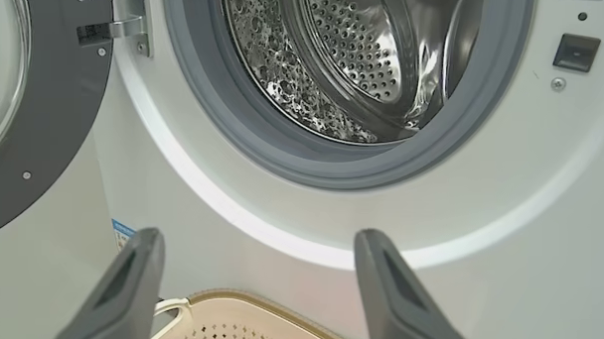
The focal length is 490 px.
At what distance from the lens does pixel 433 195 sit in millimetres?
425

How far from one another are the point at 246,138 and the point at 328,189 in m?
0.10

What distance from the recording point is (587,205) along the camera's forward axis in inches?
13.74

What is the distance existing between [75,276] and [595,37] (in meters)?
0.76

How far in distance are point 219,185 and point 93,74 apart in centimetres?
17.4

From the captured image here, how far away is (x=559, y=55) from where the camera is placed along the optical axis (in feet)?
1.13

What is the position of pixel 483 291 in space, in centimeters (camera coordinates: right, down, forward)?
(14.9, 10.2, 41.1)

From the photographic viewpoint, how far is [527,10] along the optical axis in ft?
1.13

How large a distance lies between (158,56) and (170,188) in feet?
0.49

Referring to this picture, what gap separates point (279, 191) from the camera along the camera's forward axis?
19.86 inches

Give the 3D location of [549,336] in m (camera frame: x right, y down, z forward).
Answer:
(0.198, 0.135, 0.398)

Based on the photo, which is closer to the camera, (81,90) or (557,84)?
(557,84)

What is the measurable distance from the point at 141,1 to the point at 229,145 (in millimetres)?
172

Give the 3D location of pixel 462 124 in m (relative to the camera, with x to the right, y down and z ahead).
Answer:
(0.118, -0.032, 0.389)

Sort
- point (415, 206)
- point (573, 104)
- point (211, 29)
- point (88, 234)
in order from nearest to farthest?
point (573, 104), point (415, 206), point (211, 29), point (88, 234)

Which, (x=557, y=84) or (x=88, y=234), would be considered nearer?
(x=557, y=84)

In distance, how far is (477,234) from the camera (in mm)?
408

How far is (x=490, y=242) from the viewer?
0.40m

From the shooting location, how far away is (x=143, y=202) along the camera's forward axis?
0.61m

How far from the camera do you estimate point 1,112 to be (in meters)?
0.43

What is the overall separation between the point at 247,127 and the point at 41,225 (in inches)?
24.01

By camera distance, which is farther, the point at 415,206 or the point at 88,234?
the point at 88,234

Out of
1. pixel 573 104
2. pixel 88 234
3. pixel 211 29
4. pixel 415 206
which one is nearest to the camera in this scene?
pixel 573 104
